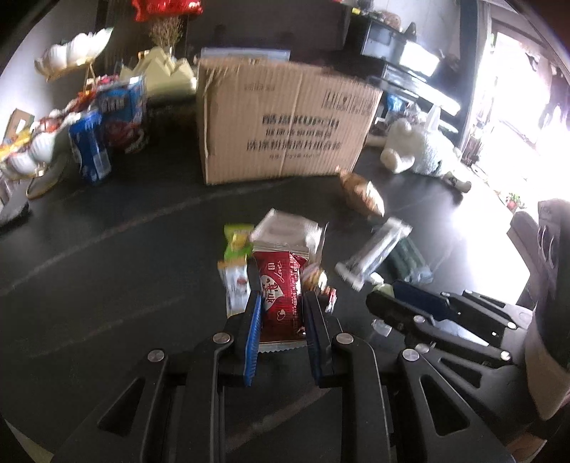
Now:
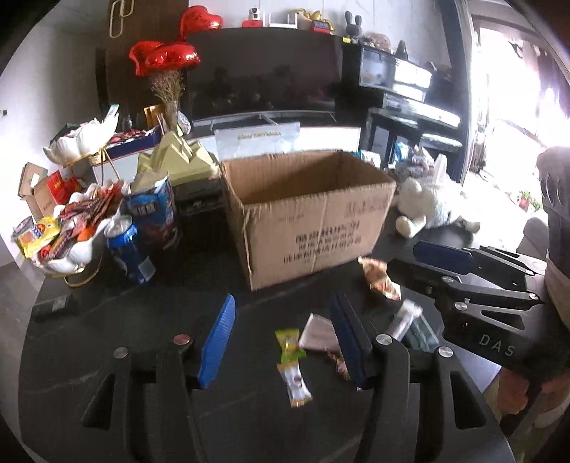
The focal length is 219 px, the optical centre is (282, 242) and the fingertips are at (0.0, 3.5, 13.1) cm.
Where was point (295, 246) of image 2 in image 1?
[261, 128]
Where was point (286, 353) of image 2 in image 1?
[232, 248]
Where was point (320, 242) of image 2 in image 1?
[291, 132]
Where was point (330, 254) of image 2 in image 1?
[302, 154]
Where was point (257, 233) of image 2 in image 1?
[219, 97]
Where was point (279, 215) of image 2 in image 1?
[246, 80]
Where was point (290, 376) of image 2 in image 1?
[232, 277]
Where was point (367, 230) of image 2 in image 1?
[347, 136]
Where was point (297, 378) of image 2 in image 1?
[241, 281]
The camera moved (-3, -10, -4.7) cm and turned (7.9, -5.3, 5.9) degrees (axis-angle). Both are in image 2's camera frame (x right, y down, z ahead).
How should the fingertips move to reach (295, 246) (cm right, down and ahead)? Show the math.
Same point in image 1: (261, 128)
Lens distortion: too large to triangulate
Depth ≈ 28.8 cm
Right of the camera = (x - centre x) · depth / focal length = (295 - 282) · 28.8 / 219 = 1.7 cm
Down from the camera = (y - centre y) · depth / focal length = (246 - 242) · 28.8 / 219 = 0.5 cm
Offset = (right, down, depth) - fingertips = (1.7, 0.5, 28.8) - (0.0, 3.5, 13.1) = (1.7, -3.0, 15.7) cm
Between the fingers? no
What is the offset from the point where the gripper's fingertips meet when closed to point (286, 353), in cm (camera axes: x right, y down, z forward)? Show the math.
Same point in image 1: (232, 248)
Lens distortion: too large to triangulate
Depth ≈ 24.4 cm
Right of the camera ≈ 0.5 cm
Down from the camera ≈ 13.7 cm
Offset = (right, down, depth) - fingertips = (0.5, 13.7, 24.4) - (0.0, 3.5, 13.1) = (0.5, 10.2, 11.3) cm
Between the fingers? no
